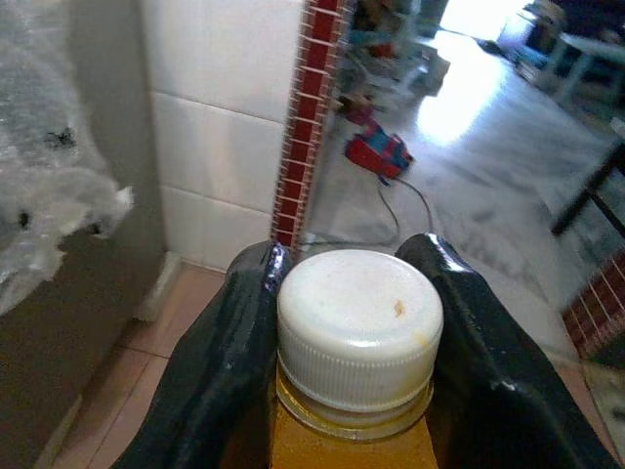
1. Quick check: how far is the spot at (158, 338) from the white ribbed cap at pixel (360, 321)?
97.4 cm
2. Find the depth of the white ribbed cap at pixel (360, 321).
6.3 cm
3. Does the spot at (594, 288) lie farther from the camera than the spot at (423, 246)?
yes
